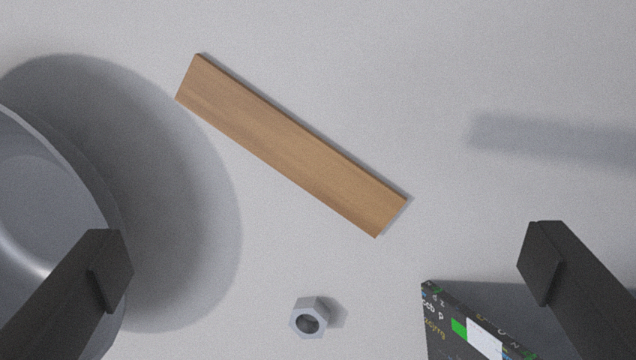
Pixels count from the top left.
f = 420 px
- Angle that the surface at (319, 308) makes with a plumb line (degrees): 1 deg
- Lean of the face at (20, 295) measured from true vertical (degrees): 49 deg
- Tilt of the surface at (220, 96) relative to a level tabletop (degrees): 0 deg
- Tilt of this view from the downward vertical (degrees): 25 deg
